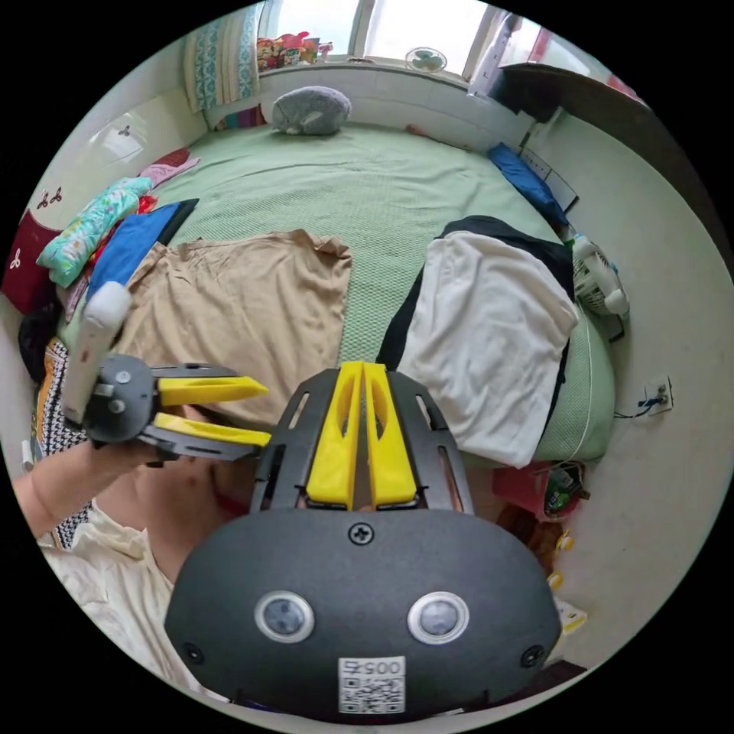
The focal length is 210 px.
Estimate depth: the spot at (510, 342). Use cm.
22.0 centimetres.
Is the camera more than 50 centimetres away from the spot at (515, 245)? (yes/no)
No.
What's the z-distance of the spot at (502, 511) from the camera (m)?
0.654 metres.
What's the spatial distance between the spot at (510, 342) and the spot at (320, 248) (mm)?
312 millimetres.
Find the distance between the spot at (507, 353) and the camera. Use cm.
22.0 centimetres.
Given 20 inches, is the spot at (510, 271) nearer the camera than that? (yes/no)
Yes.
